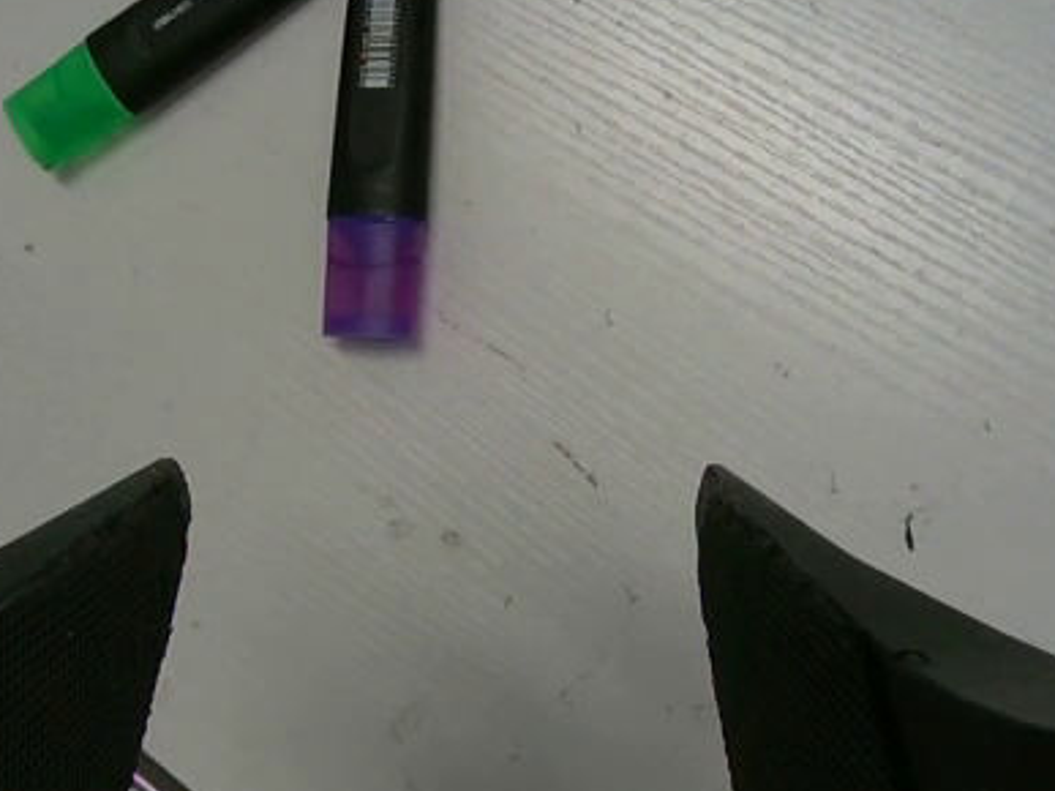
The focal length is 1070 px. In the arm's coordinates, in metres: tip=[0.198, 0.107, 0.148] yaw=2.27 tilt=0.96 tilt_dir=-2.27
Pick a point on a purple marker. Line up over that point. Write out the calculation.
Purple marker: pixel (383, 148)
Spot straight below the gripper: (581, 457)
Offset right in the image ≈ -0.051 m
Offset up in the image ≈ 0.081 m
Image right, in the arm's axes = (cos(yaw), sin(yaw)) = (cos(2.27), sin(2.27)) = (-0.644, 0.765)
Image up, in the arm's axes = (-sin(yaw), cos(yaw)) = (-0.765, -0.644)
Move = offset right · image right + offset up · image up = -0.051 · (-0.644, 0.765) + 0.081 · (-0.765, -0.644) = (-0.029, -0.091) m
New position = tip + move = (0.198, 0.107) + (-0.029, -0.091) = (0.169, 0.016) m
Length of the move = √((-0.029)² + (-0.091)²) = 0.096 m
Lined up to begin with (within 0.02 m)? 0.096 ≥ 0.02, so no
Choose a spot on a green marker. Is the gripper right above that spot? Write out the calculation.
Green marker: pixel (129, 66)
Spot straight below the gripper: (581, 457)
Offset right in the image ≈ -0.126 m
Offset up in the image ≈ 0.108 m
Image right, in the arm's axes = (cos(yaw), sin(yaw)) = (cos(2.27), sin(2.27)) = (-0.644, 0.765)
Image up, in the arm's axes = (-sin(yaw), cos(yaw)) = (-0.765, -0.644)
Move = offset right · image right + offset up · image up = -0.126 · (-0.644, 0.765) + 0.108 · (-0.765, -0.644) = (-0.001, -0.166) m
New position = tip + move = (0.198, 0.107) + (-0.001, -0.166) = (0.197, -0.059) m
Length of the move = √((-0.001)² + (-0.166)²) = 0.166 m
Lined up (within 0.02 m)? 0.166 ≥ 0.02, so no
